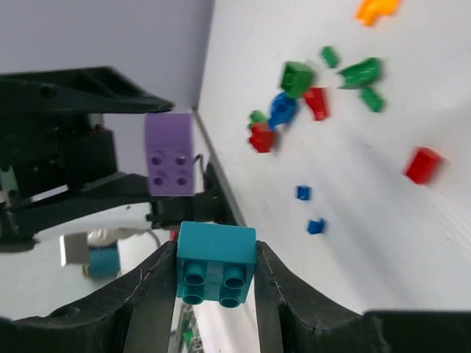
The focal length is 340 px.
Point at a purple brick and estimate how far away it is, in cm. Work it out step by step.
Location: (168, 138)
Endpoints: (167, 112), (171, 195)
Size in pixels = sqrt((171 - 167)**2 + (195 - 112)**2) = 83 px
True size ~ 5.6 cm
Depth = focal length * true size / size in pixels = 340 * 5.6 / 83 = 22.9 cm
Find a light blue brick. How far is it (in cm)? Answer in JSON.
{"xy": [216, 254], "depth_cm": 13.4}
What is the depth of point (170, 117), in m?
0.223
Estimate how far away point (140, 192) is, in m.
0.267
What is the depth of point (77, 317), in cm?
6.6
